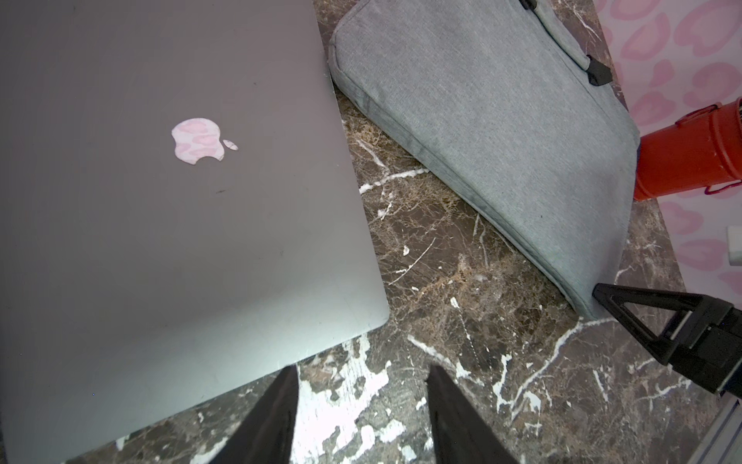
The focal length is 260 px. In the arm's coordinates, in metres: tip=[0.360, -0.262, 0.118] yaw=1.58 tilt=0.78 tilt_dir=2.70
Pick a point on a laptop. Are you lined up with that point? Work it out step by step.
Laptop: pixel (160, 221)
Where the gripper would land if lowered straight down: (308, 337)
Offset right in the picture ≈ -0.094 m
Offset up in the picture ≈ 0.069 m
Picture right, in the arm's axes = (cos(yaw), sin(yaw)) = (cos(1.58), sin(1.58)) = (-0.009, 1.000)
Picture up, in the arm's axes = (-sin(yaw), cos(yaw)) = (-1.000, -0.009)
Move = offset right × picture right + offset up × picture up = -0.094 × (-0.009, 1.000) + 0.069 × (-1.000, -0.009) = (-0.068, -0.095) m
Target = tip + move = (0.360, -0.262) + (-0.068, -0.095) = (0.292, -0.357) m
Distance to move = √((-0.068)² + (-0.095)²) = 0.117 m
Lined up (within 0.02 m)? 0.117 ≥ 0.02, so no
